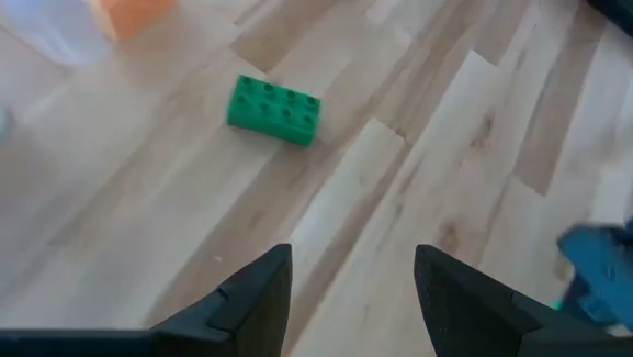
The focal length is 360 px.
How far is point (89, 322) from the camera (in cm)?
20.7
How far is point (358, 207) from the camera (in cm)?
27.5
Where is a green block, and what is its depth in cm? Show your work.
Position in the image: (272, 110)
Opposite edges: (232, 98), (317, 123)
Span in the image = sqrt((317 - 232)^2 + (123 - 98)^2) = 89 px
Physical span ≈ 6.2 cm
Distance from the camera = focal length * physical span / span in the image = 360 * 6.2 / 89 = 25.1 cm
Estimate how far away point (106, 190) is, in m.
0.230
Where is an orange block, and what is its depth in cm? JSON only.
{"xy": [123, 15], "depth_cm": 24.2}
